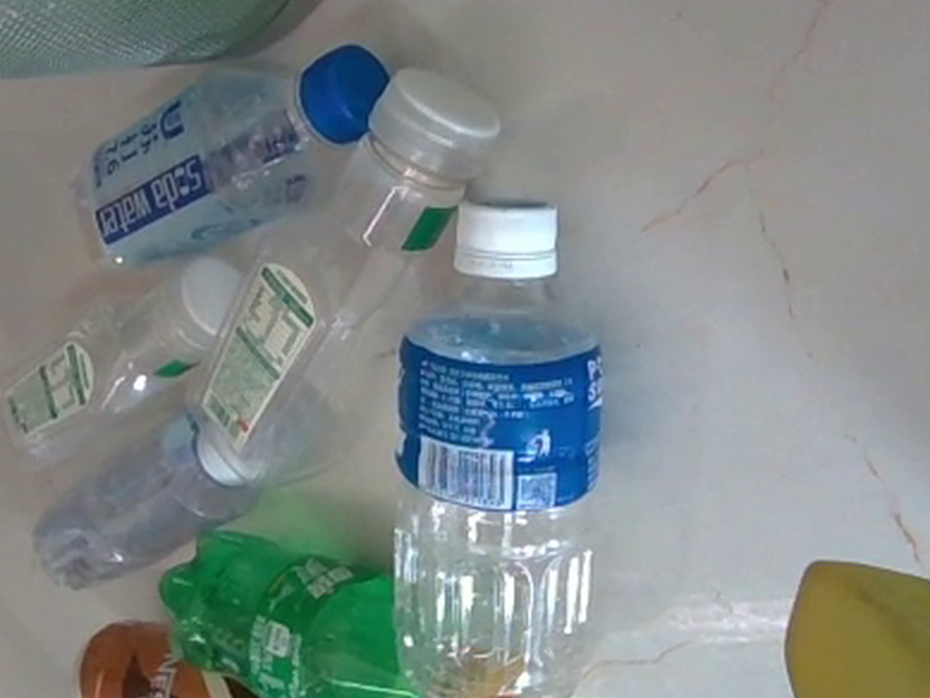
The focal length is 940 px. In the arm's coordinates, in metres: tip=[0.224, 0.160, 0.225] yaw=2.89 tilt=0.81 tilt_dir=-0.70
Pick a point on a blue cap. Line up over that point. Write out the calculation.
Blue cap: pixel (343, 84)
Where the gripper would land: (901, 314)
Offset right in the picture ≈ -0.165 m
Offset up in the picture ≈ 0.063 m
Picture right, in the arm's axes = (cos(yaw), sin(yaw)) = (cos(2.89), sin(2.89)) = (-0.969, 0.249)
Picture up, in the arm's axes = (-sin(yaw), cos(yaw)) = (-0.249, -0.969)
Move = offset right × picture right + offset up × picture up = -0.165 × (-0.969, 0.249) + 0.063 × (-0.249, -0.969) = (0.144, -0.102) m
Goal = tip + move = (0.224, 0.160) + (0.144, -0.102) = (0.368, 0.058) m
Length of the move = √(0.144² + (-0.102)²) = 0.176 m
Lined up before the move (within 0.02 m)? 0.176 ≥ 0.02, so no
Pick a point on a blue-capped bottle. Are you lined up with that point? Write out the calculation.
Blue-capped bottle: pixel (242, 151)
Where the gripper would land: (901, 314)
Offset right in the picture ≈ -0.204 m
Offset up in the picture ≈ 0.039 m
Picture right, in the arm's axes = (cos(yaw), sin(yaw)) = (cos(2.89), sin(2.89)) = (-0.969, 0.249)
Picture up, in the arm's axes = (-sin(yaw), cos(yaw)) = (-0.249, -0.969)
Move = offset right × picture right + offset up × picture up = -0.204 × (-0.969, 0.249) + 0.039 × (-0.249, -0.969) = (0.188, -0.089) m
Goal = tip + move = (0.224, 0.160) + (0.188, -0.089) = (0.412, 0.071) m
Length of the move = √(0.188² + (-0.089)²) = 0.208 m
Lined up (within 0.02 m)? 0.208 ≥ 0.02, so no
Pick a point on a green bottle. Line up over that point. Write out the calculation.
Green bottle: pixel (273, 617)
Where the gripper would land: (901, 314)
Offset right in the picture ≈ -0.186 m
Offset up in the picture ≈ -0.136 m
Picture right, in the arm's axes = (cos(yaw), sin(yaw)) = (cos(2.89), sin(2.89)) = (-0.969, 0.249)
Picture up, in the arm's axes = (-sin(yaw), cos(yaw)) = (-0.249, -0.969)
Move = offset right × picture right + offset up × picture up = -0.186 × (-0.969, 0.249) + (-0.136) × (-0.249, -0.969) = (0.214, 0.085) m
Goal = tip + move = (0.224, 0.160) + (0.214, 0.085) = (0.438, 0.245) m
Length of the move = √(0.214² + 0.085²) = 0.230 m
Lined up before the move (within 0.02 m)? 0.230 ≥ 0.02, so no
